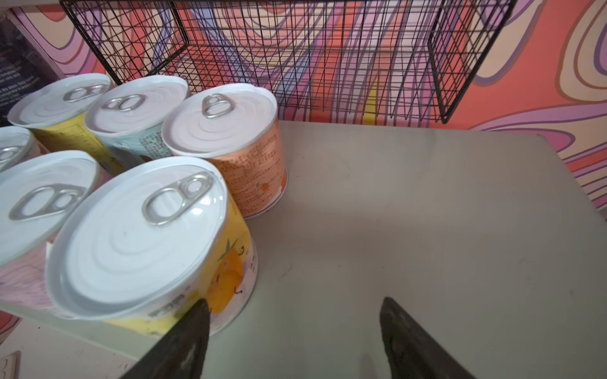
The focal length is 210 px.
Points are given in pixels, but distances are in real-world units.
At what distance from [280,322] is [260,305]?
0.049ft

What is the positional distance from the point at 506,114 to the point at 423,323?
0.40 metres

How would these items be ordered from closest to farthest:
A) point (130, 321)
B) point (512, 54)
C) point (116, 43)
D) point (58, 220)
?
point (130, 321) < point (58, 220) < point (512, 54) < point (116, 43)

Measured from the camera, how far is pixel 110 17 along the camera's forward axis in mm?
401

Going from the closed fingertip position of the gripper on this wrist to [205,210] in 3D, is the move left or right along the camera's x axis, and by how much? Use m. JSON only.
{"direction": "left", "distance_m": 0.037}

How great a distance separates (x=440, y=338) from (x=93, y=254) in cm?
16.5

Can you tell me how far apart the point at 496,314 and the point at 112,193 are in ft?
0.68

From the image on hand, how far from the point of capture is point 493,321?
10.9cm

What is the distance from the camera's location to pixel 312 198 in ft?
0.55

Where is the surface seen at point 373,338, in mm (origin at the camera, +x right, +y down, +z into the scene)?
(43, 73, 110)

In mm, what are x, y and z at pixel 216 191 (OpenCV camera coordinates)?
(-36, 1, 102)

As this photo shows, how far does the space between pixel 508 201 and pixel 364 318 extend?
5.14 inches

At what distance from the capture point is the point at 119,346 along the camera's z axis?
12.0cm

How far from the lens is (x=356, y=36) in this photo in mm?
324

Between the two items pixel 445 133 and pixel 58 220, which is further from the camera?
pixel 445 133

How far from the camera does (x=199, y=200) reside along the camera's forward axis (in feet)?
0.33

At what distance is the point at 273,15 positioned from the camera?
33.2 centimetres

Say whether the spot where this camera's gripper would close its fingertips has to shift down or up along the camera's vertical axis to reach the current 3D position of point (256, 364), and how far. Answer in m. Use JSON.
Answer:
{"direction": "down", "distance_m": 0.034}

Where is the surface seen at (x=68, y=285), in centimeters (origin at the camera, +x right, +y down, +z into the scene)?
(-8.4, 3.5, 8.0)

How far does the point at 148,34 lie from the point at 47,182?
421 millimetres

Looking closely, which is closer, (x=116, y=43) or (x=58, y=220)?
(x=58, y=220)

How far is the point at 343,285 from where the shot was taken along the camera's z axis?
5.01 inches

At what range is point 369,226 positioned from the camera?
0.487 ft

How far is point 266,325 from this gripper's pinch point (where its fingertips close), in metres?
0.04

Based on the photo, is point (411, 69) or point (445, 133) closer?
point (445, 133)

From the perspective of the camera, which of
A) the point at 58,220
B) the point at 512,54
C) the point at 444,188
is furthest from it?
the point at 512,54

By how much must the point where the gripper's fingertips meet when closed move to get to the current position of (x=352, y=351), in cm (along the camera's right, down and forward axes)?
(3.3, 2.7, 1.4)
